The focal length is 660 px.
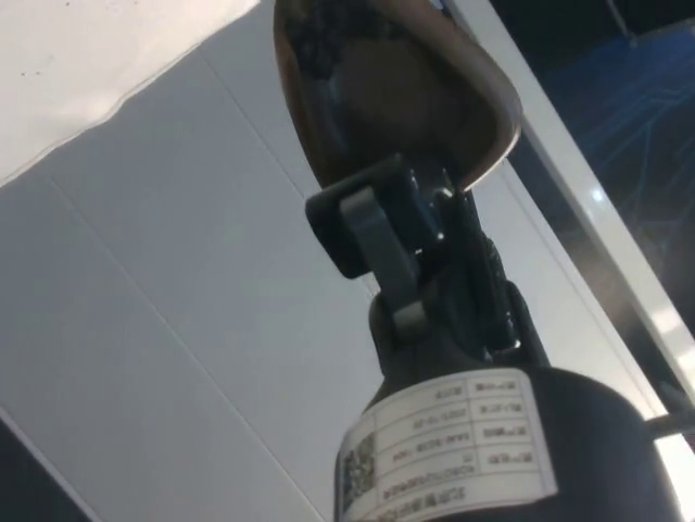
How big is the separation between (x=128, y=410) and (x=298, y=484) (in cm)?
44.0

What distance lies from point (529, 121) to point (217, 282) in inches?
34.98

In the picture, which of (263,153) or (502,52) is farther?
(502,52)

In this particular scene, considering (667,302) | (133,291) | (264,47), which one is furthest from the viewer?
(667,302)

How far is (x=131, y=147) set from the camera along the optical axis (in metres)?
1.406

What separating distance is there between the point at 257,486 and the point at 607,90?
209.0cm

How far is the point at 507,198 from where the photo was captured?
145.1 centimetres

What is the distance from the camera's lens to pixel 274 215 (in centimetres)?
145.5

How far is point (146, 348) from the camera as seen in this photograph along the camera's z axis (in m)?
1.526

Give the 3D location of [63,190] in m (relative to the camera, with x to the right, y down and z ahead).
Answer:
(-0.613, -0.176, 1.428)

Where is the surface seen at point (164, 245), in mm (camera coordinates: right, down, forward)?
(-410, -61, 1466)

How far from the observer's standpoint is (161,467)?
5.236 ft

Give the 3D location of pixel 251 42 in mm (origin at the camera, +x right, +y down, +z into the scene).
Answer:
(-200, -467, 1352)

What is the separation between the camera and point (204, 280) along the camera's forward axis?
1489 mm

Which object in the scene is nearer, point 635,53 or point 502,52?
point 502,52

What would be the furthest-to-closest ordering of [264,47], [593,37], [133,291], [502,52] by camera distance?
[593,37] > [502,52] > [133,291] > [264,47]

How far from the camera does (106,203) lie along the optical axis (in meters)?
1.439

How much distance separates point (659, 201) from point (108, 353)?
91.03 inches

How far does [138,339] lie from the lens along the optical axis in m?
1.521

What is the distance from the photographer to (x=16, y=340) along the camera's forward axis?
4.960 ft

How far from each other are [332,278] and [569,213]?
0.755 meters

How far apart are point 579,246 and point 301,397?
2.964ft
